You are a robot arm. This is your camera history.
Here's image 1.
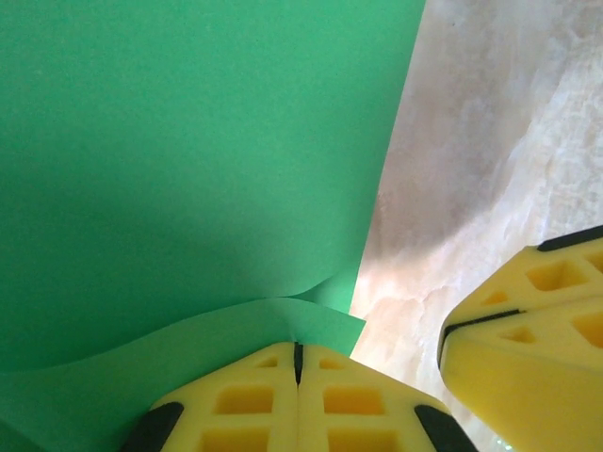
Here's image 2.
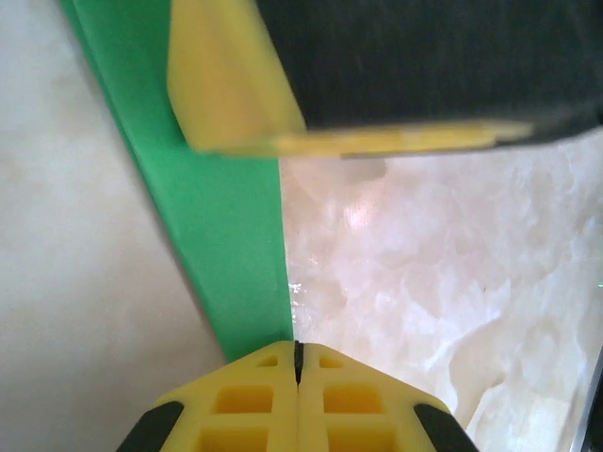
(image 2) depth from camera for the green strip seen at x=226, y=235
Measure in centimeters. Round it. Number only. 9
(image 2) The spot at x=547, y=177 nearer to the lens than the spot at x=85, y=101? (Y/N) N
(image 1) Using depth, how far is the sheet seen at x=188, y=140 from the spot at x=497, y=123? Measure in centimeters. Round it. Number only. 14
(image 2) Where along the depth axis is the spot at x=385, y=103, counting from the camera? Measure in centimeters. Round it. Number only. 4
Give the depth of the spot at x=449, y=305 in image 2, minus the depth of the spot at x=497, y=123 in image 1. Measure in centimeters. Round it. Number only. -2
